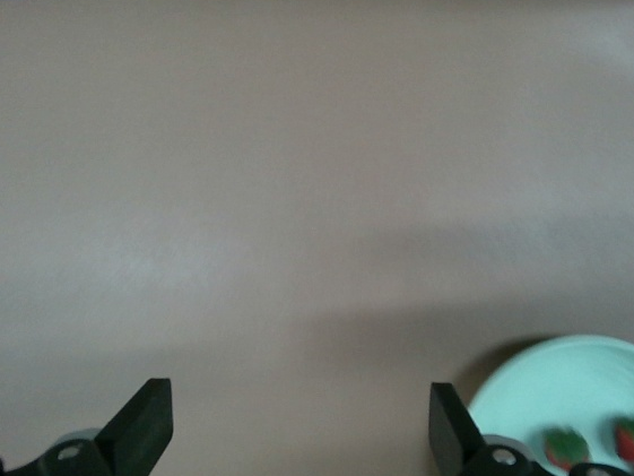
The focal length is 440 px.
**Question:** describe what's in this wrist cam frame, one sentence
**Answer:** Two black gripper fingers reach in from the bottom over a plain greyish surface, with part of a pale mint-green plate holding red strawberries with green tops at the lower right.

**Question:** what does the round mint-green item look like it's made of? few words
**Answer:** Probably smooth plastic

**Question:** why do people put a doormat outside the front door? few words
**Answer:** To wipe dirt off shoes

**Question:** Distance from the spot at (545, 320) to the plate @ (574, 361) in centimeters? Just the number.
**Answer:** 3.7

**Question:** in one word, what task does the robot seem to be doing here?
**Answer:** Grasping

